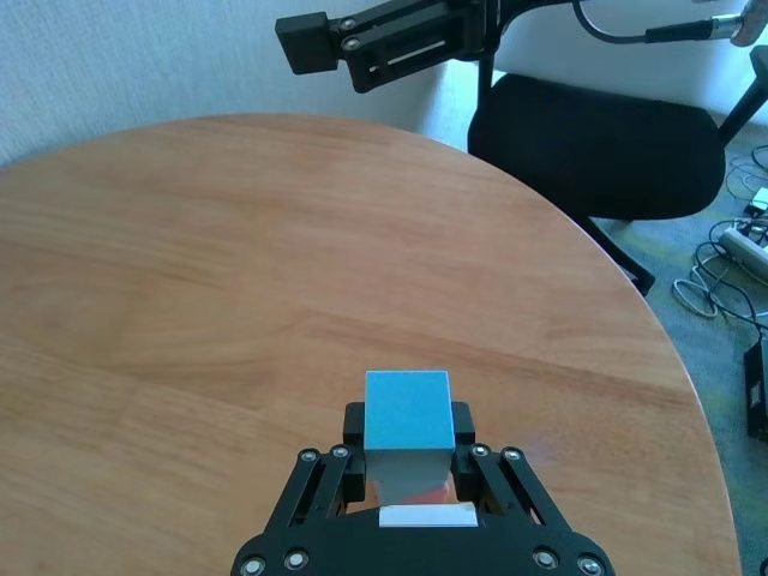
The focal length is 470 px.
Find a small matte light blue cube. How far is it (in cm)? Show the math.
Pixel: (409, 443)
Edges: (364, 438), (453, 436)
Size in pixels = √((453 - 364)² + (438 - 436)²) = 89 px
True size ≈ 3.0 cm
Depth = focal length · true size / size in pixels = 470 · 3.0 / 89 = 15.8 cm
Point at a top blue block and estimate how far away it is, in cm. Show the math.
Pixel: (409, 417)
Edges: (365, 411), (450, 411)
Size in pixels = 450 - 365 = 85 px
True size ≈ 2.9 cm
Depth = focal length · true size / size in pixels = 470 · 2.9 / 85 = 16.0 cm
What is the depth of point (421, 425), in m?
0.16
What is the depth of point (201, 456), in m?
0.24
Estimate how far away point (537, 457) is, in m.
0.24
